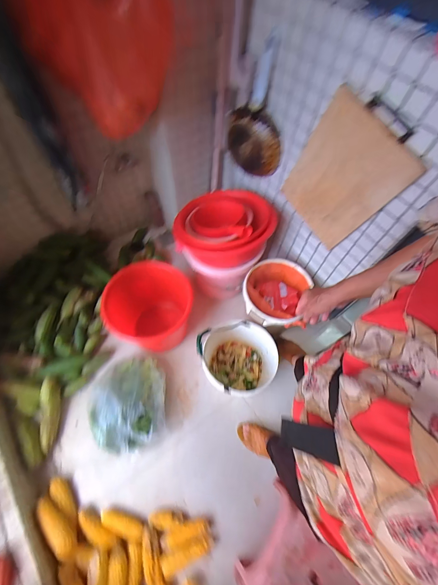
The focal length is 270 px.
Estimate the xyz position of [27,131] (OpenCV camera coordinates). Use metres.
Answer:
(-0.623, -0.525, 0.865)

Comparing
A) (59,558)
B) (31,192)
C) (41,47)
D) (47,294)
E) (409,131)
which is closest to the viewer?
(409,131)

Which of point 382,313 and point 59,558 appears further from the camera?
point 59,558

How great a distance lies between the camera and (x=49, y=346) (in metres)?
1.113

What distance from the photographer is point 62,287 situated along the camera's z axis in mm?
1217

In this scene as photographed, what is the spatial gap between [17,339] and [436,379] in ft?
4.874

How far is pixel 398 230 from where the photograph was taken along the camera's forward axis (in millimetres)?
719

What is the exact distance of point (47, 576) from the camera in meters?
0.767

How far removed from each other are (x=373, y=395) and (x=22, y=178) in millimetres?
1253

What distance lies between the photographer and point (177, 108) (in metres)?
0.868

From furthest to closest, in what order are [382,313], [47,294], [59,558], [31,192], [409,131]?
[47,294] > [31,192] > [59,558] > [409,131] > [382,313]

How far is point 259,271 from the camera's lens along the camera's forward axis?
1.112 m

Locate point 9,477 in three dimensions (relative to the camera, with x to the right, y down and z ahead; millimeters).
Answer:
(-701, 617, 882)

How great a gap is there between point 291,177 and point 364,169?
283 mm

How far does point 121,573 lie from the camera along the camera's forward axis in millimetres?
816

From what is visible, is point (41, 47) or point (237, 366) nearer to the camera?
point (41, 47)

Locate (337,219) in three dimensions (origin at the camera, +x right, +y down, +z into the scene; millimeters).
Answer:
(374, -231, 856)

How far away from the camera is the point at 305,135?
816 mm

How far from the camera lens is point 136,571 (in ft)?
2.706

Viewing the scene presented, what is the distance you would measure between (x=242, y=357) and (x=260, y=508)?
1.779ft

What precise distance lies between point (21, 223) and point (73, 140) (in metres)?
0.419

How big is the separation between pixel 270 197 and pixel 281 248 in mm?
219

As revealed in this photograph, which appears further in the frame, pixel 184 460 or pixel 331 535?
pixel 184 460
